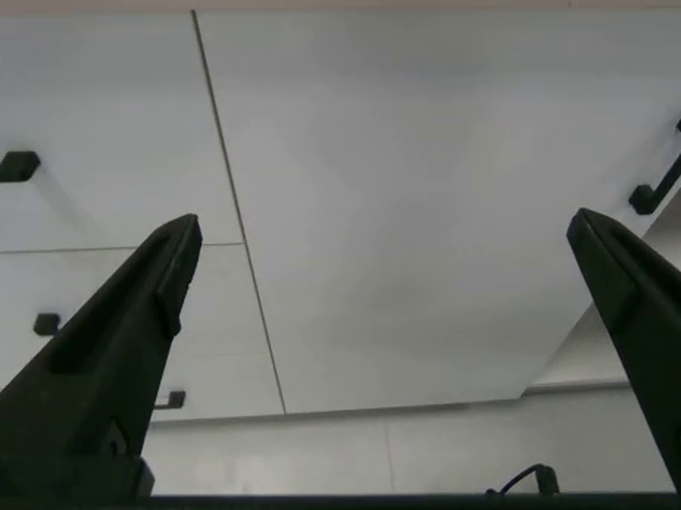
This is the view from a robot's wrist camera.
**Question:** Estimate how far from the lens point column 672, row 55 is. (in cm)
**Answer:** 30.3

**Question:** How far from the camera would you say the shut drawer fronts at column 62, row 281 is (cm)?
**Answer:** 47.6

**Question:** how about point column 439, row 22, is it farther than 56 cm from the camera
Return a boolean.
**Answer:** false

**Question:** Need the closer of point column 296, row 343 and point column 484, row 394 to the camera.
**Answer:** point column 296, row 343

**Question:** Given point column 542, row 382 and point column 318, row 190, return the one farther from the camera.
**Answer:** point column 542, row 382

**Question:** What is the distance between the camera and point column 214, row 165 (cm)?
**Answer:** 36.6

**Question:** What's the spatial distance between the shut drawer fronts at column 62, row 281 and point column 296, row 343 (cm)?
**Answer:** 25.6

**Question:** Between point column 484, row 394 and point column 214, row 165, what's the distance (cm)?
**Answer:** 57.7

